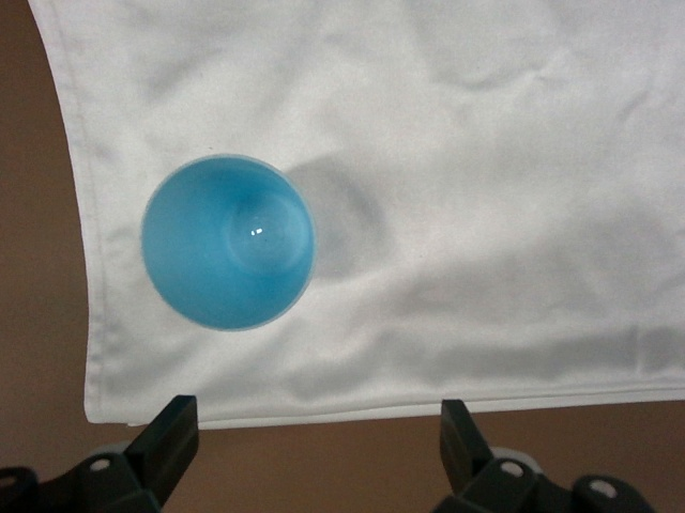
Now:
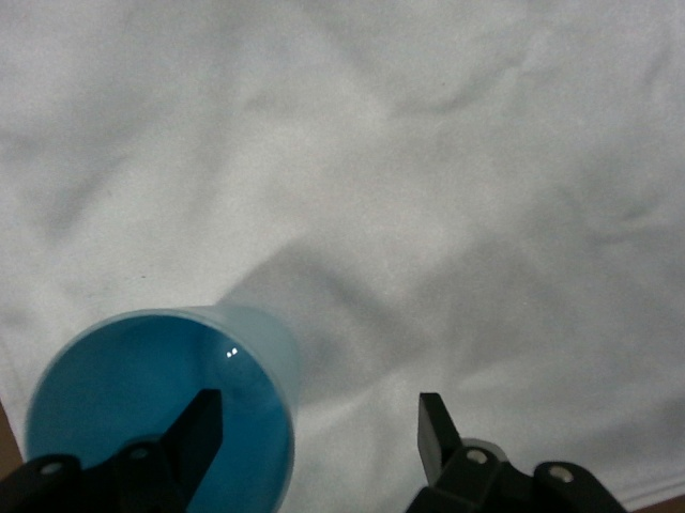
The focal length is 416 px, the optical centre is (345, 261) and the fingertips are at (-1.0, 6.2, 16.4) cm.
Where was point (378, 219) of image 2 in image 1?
[399, 156]
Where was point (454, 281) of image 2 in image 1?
[440, 218]
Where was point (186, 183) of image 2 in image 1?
[263, 85]
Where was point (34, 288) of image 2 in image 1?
[124, 132]
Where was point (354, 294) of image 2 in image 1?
[366, 206]
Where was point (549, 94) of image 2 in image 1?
[553, 99]
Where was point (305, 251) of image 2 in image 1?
[338, 164]
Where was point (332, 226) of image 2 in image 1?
[364, 150]
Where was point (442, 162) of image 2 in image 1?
[458, 127]
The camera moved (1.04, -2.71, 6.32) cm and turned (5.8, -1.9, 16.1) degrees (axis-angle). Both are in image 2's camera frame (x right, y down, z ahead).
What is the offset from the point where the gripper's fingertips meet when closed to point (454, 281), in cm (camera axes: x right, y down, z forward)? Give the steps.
In image 1: (440, 218)
Lens distortion: small
With the camera's turn undone = (440, 218) rotated by (-5.8, 1.9, -16.1) degrees = (444, 233)
Parallax in y = 233 - 281 = -48 px
Pixels from centre = 233 - 261 = -28 px
Depth = (focal length * move down - pixels from centre * move ahead) / parallax = (416 * (-2.71) - (-28) * 6.32) / (-48) = (-1127.36 - (-176.96)) / (-48) = -950.4 / (-48) = 19.8 cm
Right of the camera = (x - centre x) * depth / focal length = (454 - 345) * 19.8 / 416 = 5.2 cm
Down from the camera = (y - centre y) * depth / focal length = (281 - 261) * 19.8 / 416 = 1.0 cm
Offset = (right, down, depth) - fingertips = (5.2, 1.0, 19.8) - (-1.0, 6.2, 16.4) = (6.2, -5.2, 3.4) cm
Between the fingers? no
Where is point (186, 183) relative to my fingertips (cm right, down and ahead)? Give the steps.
In image 1: (263, 85)
Lens distortion: small
With the camera's turn undone = (263, 85) rotated by (-5.8, 1.9, -16.1) degrees = (242, 159)
Parallax in x = 242 - 186 = 56 px
Pixels from centre = 242 - 345 = -103 px
Depth = (focal length * move right - pixels from centre * move ahead) / parallax = (416 * 1.04 - (-103) * 6.32) / 56 = (432.64 - (-650.96)) / 56 = 1083.6 / 56 = 19.3 cm
Right of the camera = (x - centre x) * depth / focal length = (186 - 345) * 19.3 / 416 = -7.4 cm
Down from the camera = (y - centre y) * depth / focal length = (183 - 261) * 19.3 / 416 = -3.6 cm
Offset = (right, down, depth) - fingertips = (-7.4, -3.6, 19.3) - (-1.0, 6.2, 16.4) = (-6.4, -9.8, 2.9) cm
Between the fingers? no
